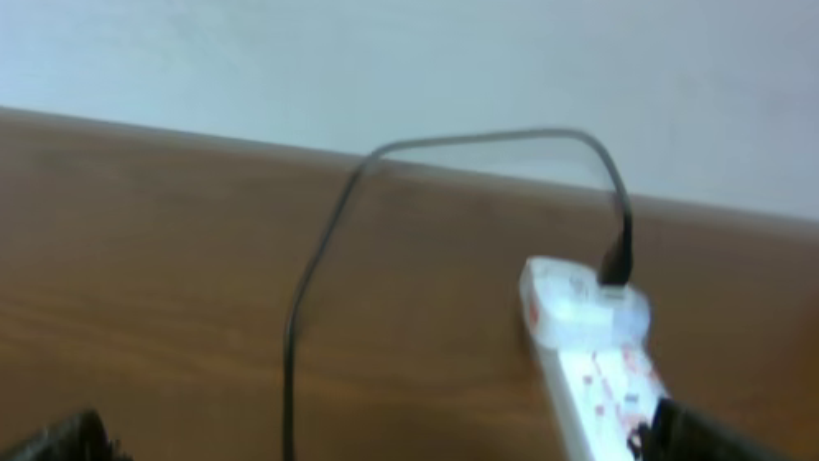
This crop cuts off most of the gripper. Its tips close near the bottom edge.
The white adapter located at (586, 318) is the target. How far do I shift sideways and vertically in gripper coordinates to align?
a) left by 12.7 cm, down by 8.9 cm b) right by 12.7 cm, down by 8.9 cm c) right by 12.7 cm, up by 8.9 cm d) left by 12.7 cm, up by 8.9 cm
b) right by 12.7 cm, down by 8.9 cm
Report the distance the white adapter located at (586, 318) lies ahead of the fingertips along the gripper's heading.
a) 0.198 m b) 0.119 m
a) 0.198 m
